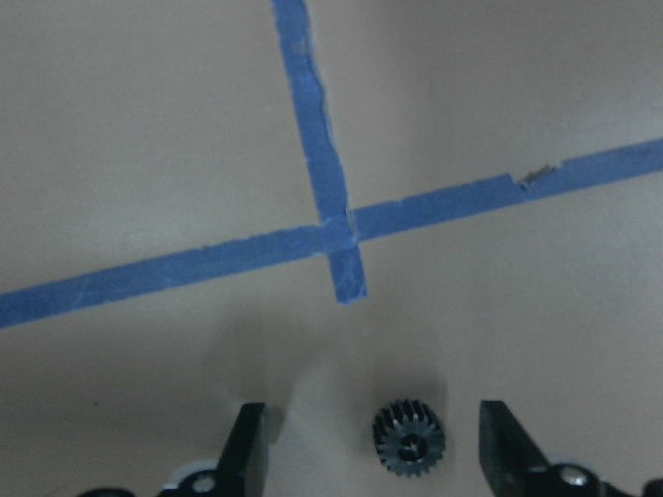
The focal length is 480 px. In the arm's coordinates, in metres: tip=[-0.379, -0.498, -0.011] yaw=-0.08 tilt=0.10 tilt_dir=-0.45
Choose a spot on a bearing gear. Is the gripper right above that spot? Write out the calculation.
Bearing gear: at (408, 435)
Where the gripper would land: (371, 422)
Offset right in the image: about 0.010 m
Offset up in the image: about 0.001 m
Image right, in the arm's axes = (cos(yaw), sin(yaw)) = (cos(-0.08), sin(-0.08)) = (0.997, -0.080)
Image up, in the arm's axes = (-sin(yaw), cos(yaw)) = (0.080, 0.997)
Move = offset right * image right + offset up * image up = 0.010 * (0.997, -0.080) + 0.001 * (0.080, 0.997) = (0.010, 0.000) m
Goal = tip + move = (-0.379, -0.498) + (0.010, 0.000) = (-0.369, -0.498) m
Length of the move = sqrt(0.010^2 + 0.000^2) = 0.010 m
Lined up (within 0.02 m)? 0.010 < 0.02, so yes
